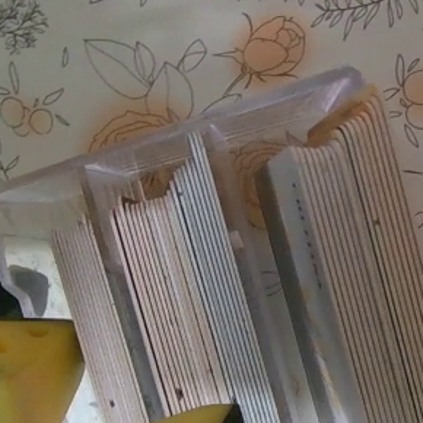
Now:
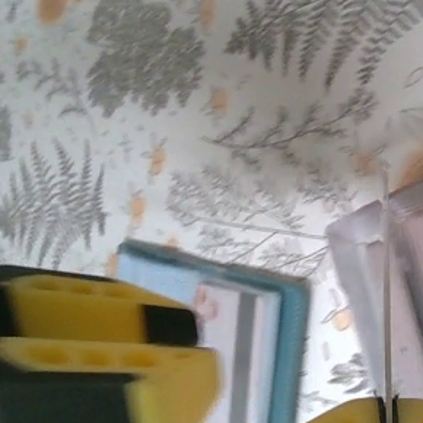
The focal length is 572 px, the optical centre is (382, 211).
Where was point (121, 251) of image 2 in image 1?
out of view
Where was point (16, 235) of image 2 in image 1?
out of view
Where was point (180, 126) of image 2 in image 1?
out of view
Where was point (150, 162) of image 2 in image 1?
out of view
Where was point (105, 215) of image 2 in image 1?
out of view
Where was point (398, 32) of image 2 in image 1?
out of view
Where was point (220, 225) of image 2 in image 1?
out of view
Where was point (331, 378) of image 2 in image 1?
out of view
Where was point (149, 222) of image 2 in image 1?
out of view
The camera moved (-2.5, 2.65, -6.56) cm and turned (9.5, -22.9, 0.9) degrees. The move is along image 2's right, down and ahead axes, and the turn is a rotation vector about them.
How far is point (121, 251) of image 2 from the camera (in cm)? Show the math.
Match in image 1: out of view, so can't triangulate
Depth by eye: about 36.8 cm
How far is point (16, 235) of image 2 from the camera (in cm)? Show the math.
Match in image 1: out of view, so can't triangulate
Depth by eye: about 44.6 cm
